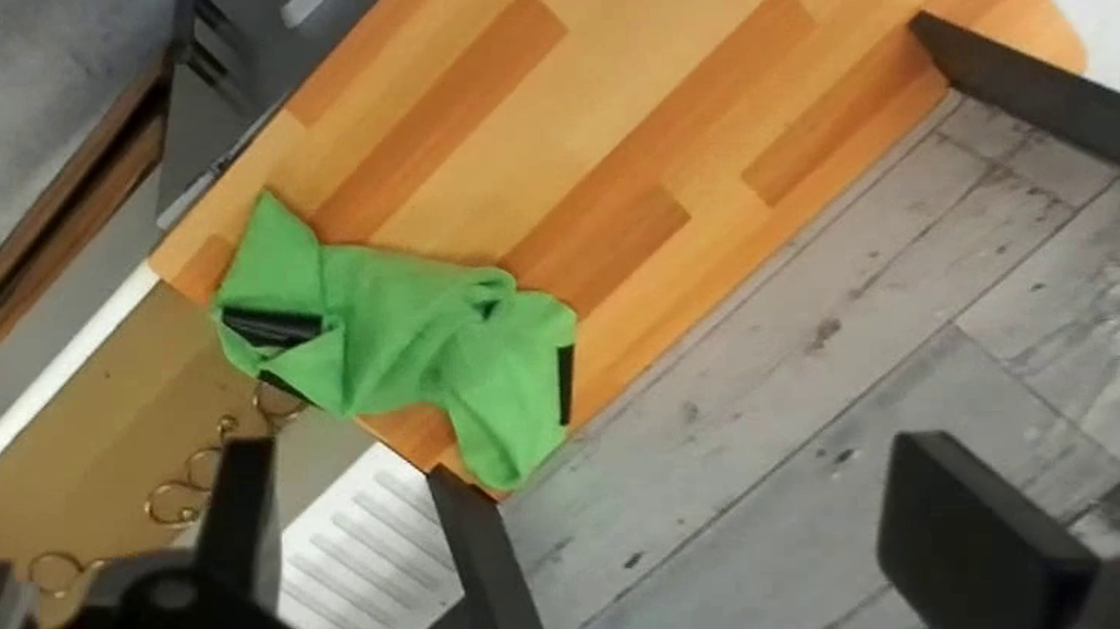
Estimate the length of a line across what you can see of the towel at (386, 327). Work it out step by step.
True size ≈ 18.9 cm
Edges: (235, 255), (569, 415)
Size in the image = √((569 − 235)² + (415 − 255)²) = 370 px
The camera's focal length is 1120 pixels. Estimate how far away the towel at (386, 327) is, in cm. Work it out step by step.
Depth = focal length × true size / size in the image = 1120 × 18.9 / 370 = 57.2 cm
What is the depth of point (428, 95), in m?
0.517
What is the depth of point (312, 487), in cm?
62.2
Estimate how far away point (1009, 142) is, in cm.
47.5
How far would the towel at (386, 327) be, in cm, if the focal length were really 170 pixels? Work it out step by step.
Depth = focal length × true size / size in the image = 170 × 18.9 / 370 = 8.7 cm
